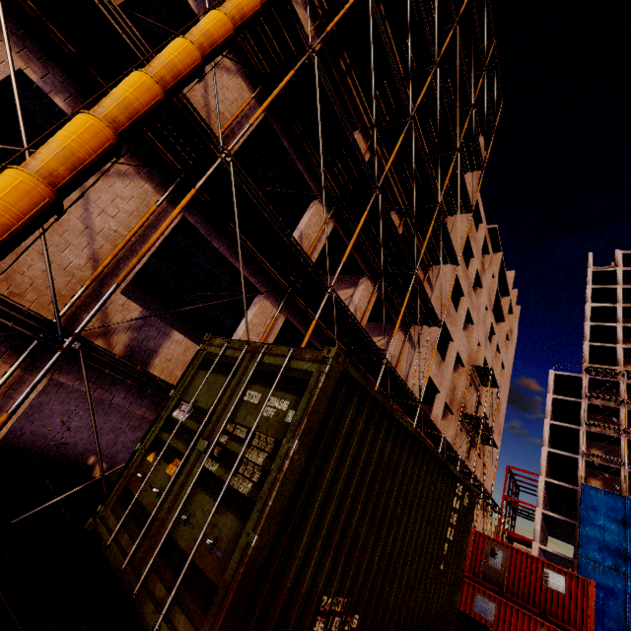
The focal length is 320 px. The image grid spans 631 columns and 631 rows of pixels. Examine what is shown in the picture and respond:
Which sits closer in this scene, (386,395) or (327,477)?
(327,477)

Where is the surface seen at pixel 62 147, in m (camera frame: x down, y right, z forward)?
(-1.63, -2.45, 3.05)

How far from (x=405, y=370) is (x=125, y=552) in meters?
14.8

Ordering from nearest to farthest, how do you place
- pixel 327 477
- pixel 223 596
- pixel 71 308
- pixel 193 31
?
pixel 223 596 < pixel 327 477 < pixel 193 31 < pixel 71 308

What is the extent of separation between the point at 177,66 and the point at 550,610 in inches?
1074

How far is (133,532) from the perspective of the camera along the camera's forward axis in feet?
10.5

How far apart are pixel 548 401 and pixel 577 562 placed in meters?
19.4

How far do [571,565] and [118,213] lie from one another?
65171mm

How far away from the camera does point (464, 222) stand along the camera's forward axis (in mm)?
23281

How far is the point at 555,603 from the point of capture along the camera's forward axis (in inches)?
672

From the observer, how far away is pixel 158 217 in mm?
6609

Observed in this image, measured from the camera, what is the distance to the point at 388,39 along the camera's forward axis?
43.1 feet

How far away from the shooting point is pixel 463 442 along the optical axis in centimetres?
2564

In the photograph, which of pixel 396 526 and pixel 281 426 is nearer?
pixel 281 426

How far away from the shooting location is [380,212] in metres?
10.1

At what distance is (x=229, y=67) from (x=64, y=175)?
6.68 metres

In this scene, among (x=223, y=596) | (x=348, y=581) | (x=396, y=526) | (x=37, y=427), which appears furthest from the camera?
(x=37, y=427)

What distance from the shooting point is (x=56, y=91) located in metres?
5.27

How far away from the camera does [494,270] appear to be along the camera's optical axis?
31.7 meters

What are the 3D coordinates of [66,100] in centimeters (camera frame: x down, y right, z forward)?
(-367, -424, 538)

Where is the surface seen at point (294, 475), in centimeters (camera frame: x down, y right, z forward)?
(135, -18, 267)

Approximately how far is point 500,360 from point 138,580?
40.4 m

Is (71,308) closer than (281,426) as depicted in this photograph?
No
